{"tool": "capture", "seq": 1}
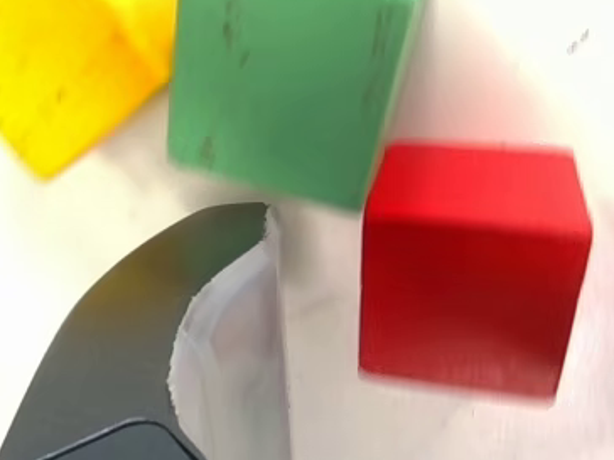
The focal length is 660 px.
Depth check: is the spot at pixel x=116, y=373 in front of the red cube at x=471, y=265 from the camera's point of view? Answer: Yep.
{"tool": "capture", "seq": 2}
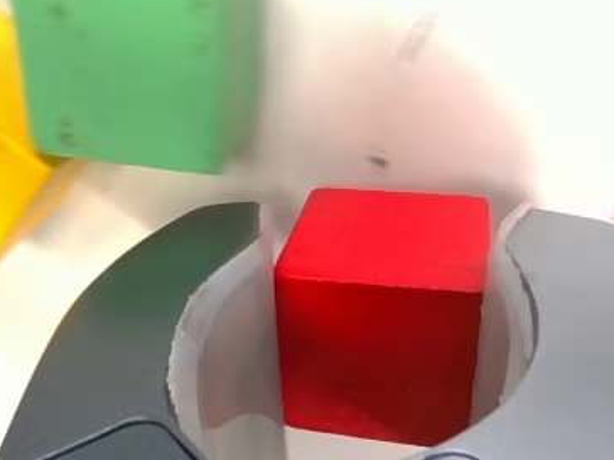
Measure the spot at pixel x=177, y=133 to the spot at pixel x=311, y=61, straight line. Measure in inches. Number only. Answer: 1.8
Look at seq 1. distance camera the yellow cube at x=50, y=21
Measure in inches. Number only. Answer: 4.7
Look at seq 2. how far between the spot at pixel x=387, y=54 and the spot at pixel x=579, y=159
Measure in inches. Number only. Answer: 2.0
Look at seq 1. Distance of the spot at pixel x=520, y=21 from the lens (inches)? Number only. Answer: 5.5
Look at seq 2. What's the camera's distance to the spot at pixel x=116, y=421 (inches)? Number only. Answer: 2.9
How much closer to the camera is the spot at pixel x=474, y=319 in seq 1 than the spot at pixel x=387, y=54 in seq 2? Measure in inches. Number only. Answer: 1.0
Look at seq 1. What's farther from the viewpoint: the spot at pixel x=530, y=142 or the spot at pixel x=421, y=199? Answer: spot at pixel x=530, y=142
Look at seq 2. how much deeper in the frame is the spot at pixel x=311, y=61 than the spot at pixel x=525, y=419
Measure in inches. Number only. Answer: 3.5
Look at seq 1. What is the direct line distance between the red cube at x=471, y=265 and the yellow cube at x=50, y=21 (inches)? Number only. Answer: 3.5
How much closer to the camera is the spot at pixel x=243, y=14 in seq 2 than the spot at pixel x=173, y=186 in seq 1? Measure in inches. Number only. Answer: 1.7
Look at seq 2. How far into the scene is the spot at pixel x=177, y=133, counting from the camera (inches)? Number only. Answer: 5.0
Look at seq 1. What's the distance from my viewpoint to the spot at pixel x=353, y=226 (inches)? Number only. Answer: 6.7
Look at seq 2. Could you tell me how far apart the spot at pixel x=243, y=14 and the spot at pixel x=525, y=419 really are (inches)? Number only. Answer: 3.9
